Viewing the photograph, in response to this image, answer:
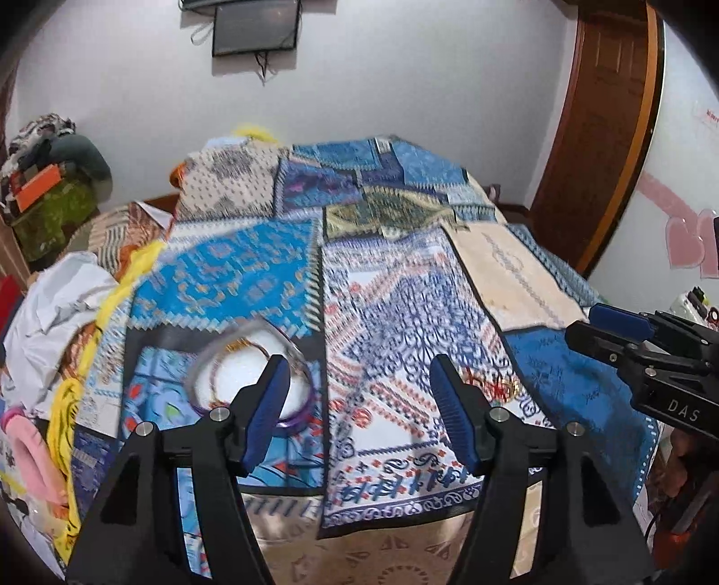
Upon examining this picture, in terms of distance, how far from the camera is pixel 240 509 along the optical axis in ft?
0.138

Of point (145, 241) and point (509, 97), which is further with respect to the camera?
point (509, 97)

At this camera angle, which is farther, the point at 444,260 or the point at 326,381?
the point at 444,260

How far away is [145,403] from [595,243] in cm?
152.4

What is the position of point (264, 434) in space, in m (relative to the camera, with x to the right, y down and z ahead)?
(-0.031, 0.047, 0.077)

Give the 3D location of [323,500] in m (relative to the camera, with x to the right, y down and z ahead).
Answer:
(-0.024, 0.135, 0.139)

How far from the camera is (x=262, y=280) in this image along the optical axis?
301mm

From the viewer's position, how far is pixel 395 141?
2.587 feet

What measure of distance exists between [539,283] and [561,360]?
16.2 centimetres

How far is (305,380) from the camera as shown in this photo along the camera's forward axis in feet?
0.654

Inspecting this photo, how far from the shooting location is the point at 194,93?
921 millimetres

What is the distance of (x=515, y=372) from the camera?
196 mm

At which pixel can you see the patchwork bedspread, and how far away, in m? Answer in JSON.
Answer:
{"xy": [404, 315], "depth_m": 0.243}

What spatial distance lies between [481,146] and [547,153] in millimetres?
666

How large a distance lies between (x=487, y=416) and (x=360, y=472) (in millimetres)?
102

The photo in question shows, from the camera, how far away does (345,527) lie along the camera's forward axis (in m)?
0.112

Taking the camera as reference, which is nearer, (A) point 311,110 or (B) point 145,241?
(B) point 145,241

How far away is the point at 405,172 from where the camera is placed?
27.71 inches
